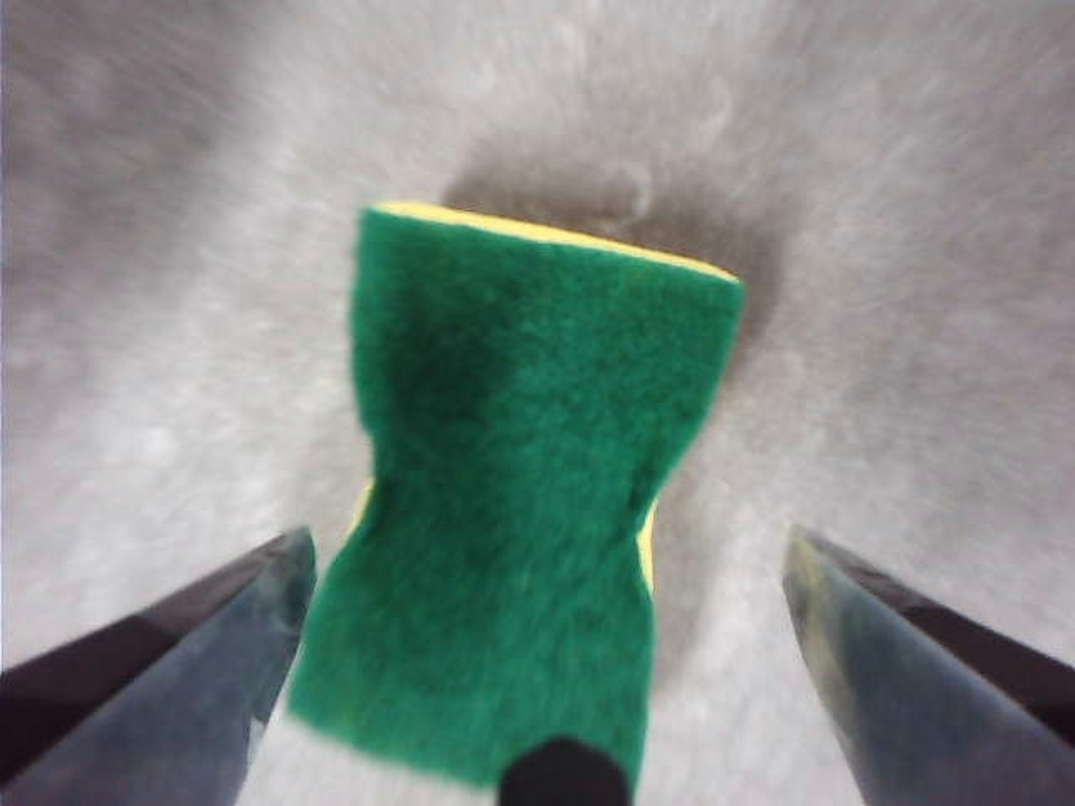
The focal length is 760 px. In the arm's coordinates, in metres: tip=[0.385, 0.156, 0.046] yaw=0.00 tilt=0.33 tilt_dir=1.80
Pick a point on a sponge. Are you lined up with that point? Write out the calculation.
Sponge: pixel (523, 506)
Where the gripper would land: (550, 547)
Offset right in the image: about -0.005 m
Offset up in the image: about 0.008 m
Image right, in the arm's axes = (cos(yaw), sin(yaw)) = (cos(0.00), sin(0.00)) = (1.000, 0.000)
Image up, in the arm's axes = (-sin(yaw), cos(yaw)) = (0.000, 1.000)
Move = offset right * image right + offset up * image up = -0.005 * (1.000, 0.000) + 0.008 * (0.000, 1.000) = (-0.005, 0.008) m
New position = tip + move = (0.385, 0.156) + (-0.005, 0.008) = (0.380, 0.164) m
Distance to move = sqrt((-0.005)^2 + 0.008^2) = 0.009 m
Lined up (within 0.02 m)? 0.009 < 0.02, so yes
